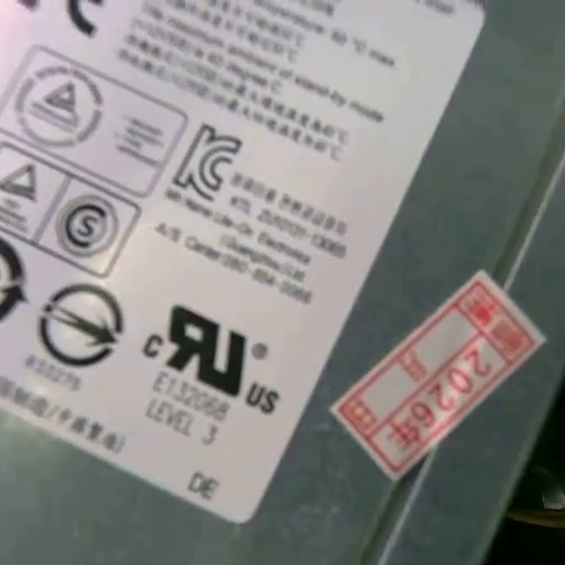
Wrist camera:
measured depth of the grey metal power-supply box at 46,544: 3 cm.
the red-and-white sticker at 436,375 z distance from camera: 4 cm.
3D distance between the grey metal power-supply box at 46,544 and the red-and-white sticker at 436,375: 3 cm.
